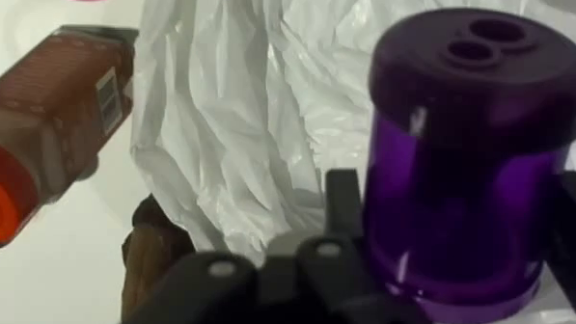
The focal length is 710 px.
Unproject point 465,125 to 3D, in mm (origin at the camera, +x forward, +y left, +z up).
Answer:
(128, -33, 7)

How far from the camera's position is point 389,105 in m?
0.137

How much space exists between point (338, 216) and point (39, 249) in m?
0.389

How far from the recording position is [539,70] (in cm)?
13.1

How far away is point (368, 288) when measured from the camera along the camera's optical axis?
0.112 m

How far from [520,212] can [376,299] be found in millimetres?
49

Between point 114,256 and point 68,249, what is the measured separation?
1.30 inches

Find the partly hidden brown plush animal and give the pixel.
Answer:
[151,263]

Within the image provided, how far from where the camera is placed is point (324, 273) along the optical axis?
0.119 m

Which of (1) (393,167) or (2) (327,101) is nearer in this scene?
(1) (393,167)

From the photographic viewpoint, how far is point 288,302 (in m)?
0.120

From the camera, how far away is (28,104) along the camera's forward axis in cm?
30.0

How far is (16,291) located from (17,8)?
0.244m

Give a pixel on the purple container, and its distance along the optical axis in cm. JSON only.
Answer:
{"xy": [457, 201], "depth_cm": 13.6}

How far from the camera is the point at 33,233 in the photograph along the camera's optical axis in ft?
1.565

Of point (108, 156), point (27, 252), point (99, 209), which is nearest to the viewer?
point (108, 156)

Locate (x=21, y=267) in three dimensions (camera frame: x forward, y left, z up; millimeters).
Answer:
(504, 183, -72)

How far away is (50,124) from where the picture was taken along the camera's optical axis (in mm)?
299

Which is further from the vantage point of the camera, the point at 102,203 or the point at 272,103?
the point at 102,203
